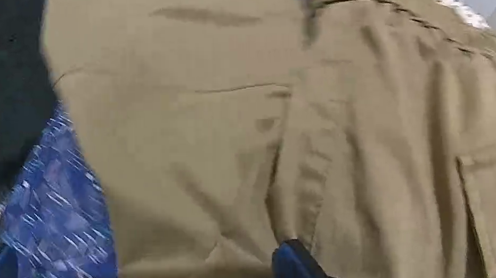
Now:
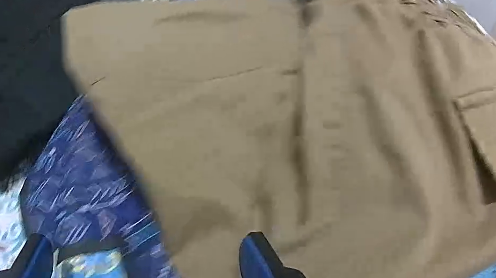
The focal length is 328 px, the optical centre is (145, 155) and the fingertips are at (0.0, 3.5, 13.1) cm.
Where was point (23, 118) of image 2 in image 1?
out of view
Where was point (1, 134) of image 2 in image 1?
out of view
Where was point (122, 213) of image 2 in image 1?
[105, 272]
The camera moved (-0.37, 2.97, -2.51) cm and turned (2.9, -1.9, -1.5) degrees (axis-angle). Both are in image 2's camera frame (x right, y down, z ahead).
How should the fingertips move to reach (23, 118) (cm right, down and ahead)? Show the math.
In image 1: out of view, so can't triangulate
Estimated depth ~ 26.2 cm
Right of the camera ~ -10.3 cm
Down from the camera ~ -3.2 cm
From the fingertips = (right, down, depth) - fingertips = (-10.3, -3.2, 26.2) - (0.0, 3.5, 13.1) = (-10.3, -6.7, 13.1) cm
Would the fingertips close on that exact spot? no
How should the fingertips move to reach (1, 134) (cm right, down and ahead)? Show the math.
In image 1: out of view, so can't triangulate
Estimated depth ~ 25.9 cm
Right of the camera ~ -12.2 cm
Down from the camera ~ -1.8 cm
From the fingertips = (right, down, depth) - fingertips = (-12.2, -1.8, 25.9) - (0.0, 3.5, 13.1) = (-12.2, -5.3, 12.8) cm
Would the fingertips close on that exact spot? no
